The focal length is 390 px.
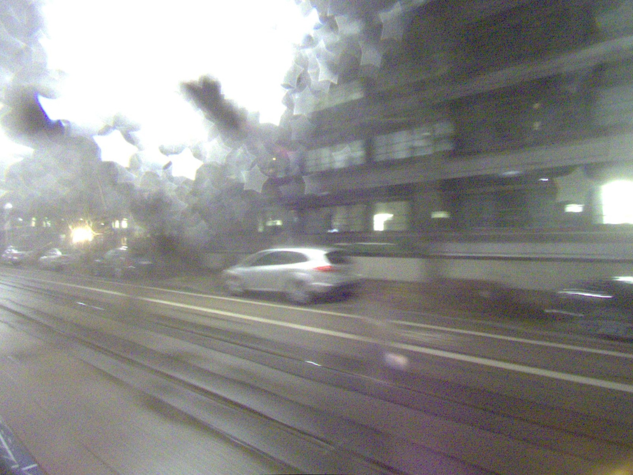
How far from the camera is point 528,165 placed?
19347 millimetres

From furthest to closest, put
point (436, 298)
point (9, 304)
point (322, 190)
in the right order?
point (322, 190) > point (9, 304) > point (436, 298)

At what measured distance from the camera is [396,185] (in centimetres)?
2405

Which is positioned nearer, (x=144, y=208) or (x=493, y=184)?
(x=493, y=184)

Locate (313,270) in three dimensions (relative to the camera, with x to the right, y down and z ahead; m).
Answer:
(-0.09, 0.82, 10.11)

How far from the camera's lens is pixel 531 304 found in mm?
8080

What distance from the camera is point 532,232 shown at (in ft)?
63.3

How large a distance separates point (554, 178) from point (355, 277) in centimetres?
1359

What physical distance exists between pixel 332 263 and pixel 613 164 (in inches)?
582

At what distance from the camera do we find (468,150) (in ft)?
65.7

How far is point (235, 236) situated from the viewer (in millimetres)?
32044

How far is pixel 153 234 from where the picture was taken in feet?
145

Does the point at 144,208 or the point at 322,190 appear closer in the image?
the point at 322,190

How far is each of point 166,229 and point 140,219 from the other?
622 centimetres

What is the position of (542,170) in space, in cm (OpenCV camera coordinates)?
(1011, -290, 1784)

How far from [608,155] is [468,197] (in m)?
6.21

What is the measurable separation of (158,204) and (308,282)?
37.5 m

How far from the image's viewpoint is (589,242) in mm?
17810

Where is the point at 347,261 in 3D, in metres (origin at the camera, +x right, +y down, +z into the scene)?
(0.80, 0.61, 10.39)

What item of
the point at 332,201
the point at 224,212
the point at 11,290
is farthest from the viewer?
the point at 224,212

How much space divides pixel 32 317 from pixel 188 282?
6845 mm

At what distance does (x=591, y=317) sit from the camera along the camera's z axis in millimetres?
6554
